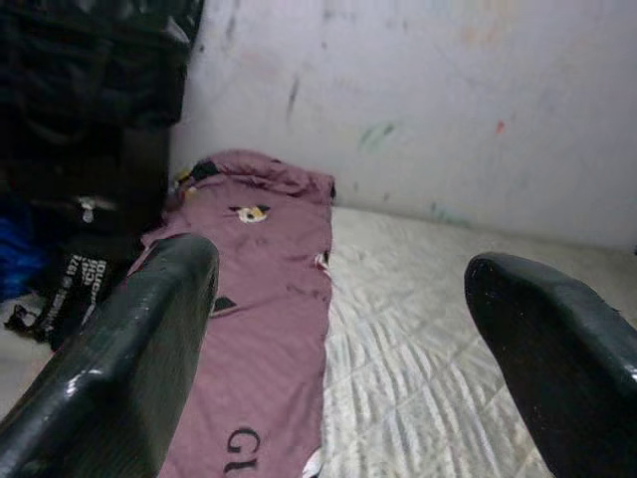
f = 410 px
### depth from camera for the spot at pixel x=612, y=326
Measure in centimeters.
6.3

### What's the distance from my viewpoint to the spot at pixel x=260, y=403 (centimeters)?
60.7

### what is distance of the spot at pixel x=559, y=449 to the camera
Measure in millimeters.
68

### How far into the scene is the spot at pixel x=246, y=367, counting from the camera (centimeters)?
66.9

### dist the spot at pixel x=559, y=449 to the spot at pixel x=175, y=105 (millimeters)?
1188

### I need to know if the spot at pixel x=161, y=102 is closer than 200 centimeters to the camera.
yes

